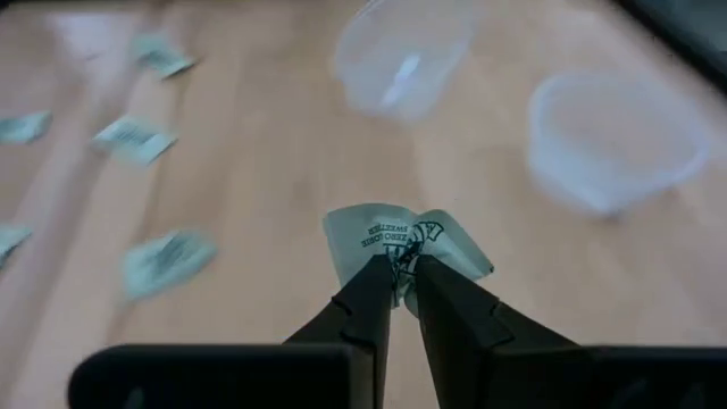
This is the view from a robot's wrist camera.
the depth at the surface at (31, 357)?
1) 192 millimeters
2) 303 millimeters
1
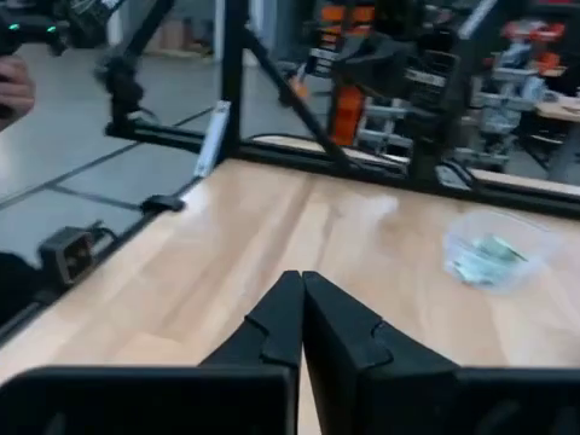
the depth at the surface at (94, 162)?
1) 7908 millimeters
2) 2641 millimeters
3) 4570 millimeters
2
